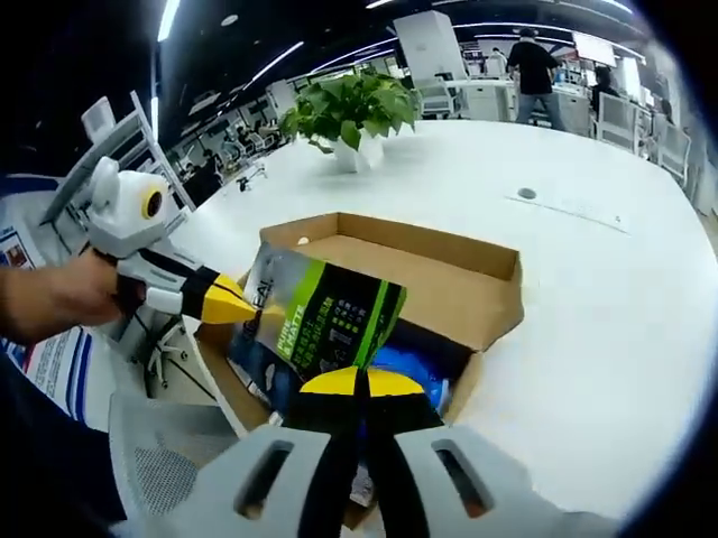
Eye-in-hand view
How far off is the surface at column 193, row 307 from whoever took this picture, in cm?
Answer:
Looking through the camera, the surface at column 193, row 307 is about 15.2 cm away.
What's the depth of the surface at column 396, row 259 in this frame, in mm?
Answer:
In this image, the depth of the surface at column 396, row 259 is roughly 309 mm.
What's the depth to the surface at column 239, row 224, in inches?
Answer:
The depth of the surface at column 239, row 224 is 27.5 in.
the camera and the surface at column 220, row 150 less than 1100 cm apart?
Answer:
yes
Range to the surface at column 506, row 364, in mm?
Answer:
From the viewpoint of this photo, the surface at column 506, row 364 is 196 mm away.
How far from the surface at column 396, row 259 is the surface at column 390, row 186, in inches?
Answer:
Going straight from the surface at column 390, row 186 to the surface at column 396, row 259 covers 11.3 in.
